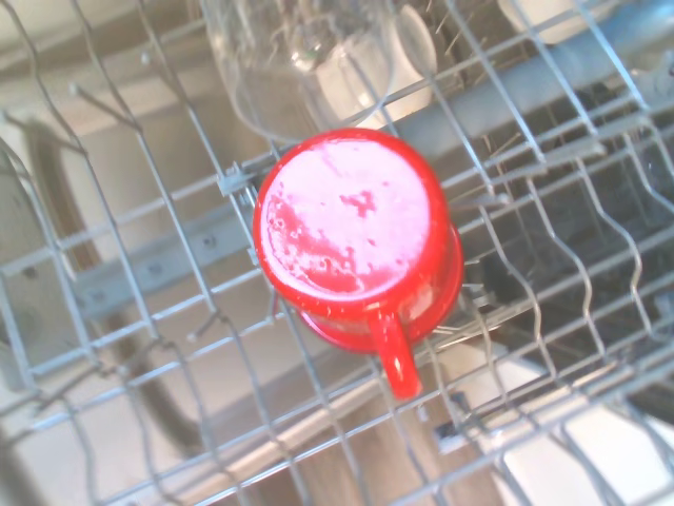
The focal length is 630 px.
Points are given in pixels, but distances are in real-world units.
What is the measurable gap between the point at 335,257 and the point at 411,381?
5.7cm

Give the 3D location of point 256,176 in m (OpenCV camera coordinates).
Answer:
(-0.049, -0.044, 0.346)

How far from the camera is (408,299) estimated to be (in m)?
0.244

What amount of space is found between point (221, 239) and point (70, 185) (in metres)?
0.281

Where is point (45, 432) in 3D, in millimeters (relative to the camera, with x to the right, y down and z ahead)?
(-264, 155, 560)

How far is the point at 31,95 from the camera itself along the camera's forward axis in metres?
0.555

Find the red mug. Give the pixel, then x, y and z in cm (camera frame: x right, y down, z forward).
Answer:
(358,241), at (0.5, -0.6, 24.4)

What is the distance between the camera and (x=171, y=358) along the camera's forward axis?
59.8 centimetres

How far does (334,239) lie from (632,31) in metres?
0.219

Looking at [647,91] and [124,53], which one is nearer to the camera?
[647,91]

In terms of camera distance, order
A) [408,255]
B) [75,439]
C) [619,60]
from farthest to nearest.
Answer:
[75,439] > [619,60] > [408,255]

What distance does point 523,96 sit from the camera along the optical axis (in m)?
0.356

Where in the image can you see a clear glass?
[306,63]

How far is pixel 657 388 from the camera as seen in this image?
1.354 ft

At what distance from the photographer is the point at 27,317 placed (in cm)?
52.4

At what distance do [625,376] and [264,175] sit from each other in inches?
9.24

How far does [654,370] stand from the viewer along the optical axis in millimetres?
361

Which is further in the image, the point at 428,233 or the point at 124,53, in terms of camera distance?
the point at 124,53

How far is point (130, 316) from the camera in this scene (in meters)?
0.564
